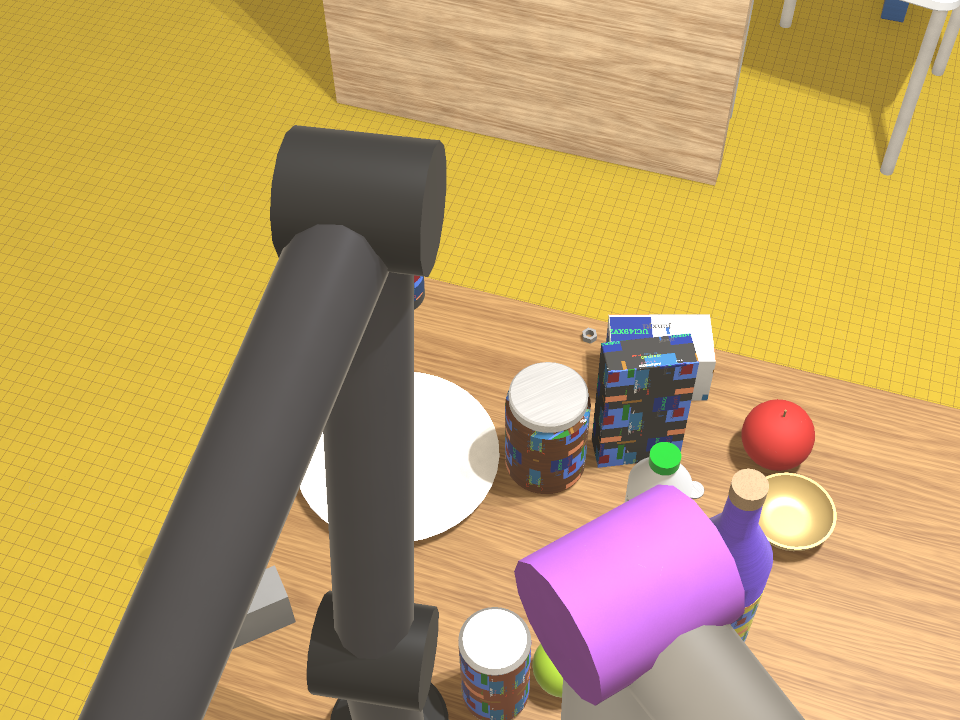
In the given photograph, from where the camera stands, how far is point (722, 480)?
135.2 centimetres

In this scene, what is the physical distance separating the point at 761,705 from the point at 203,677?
0.31m

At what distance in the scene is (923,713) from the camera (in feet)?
3.90

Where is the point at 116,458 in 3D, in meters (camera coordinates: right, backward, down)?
(-0.675, -2.287, 0.183)

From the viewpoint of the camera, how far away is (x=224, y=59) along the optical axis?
2.99 m

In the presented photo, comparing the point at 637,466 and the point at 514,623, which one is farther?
the point at 637,466

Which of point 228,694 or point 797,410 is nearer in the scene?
point 228,694

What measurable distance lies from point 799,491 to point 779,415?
87 mm

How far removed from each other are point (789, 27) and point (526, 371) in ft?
6.75

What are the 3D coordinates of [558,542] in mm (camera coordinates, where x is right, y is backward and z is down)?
(44, -690, 102)

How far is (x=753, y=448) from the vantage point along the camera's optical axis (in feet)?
4.35

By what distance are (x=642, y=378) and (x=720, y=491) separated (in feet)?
0.62

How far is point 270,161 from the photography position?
108.89 inches

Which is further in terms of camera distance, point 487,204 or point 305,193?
point 487,204

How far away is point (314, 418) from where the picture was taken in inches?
28.83

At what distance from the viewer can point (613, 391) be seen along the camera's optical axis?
1251 mm

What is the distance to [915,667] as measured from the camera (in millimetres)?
1217
